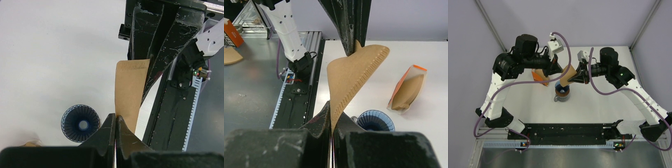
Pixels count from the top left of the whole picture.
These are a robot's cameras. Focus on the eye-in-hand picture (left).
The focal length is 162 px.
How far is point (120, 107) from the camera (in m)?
0.153
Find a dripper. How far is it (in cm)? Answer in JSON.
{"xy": [80, 123], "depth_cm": 47.8}
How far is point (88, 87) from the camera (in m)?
0.588
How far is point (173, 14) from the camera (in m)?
0.125
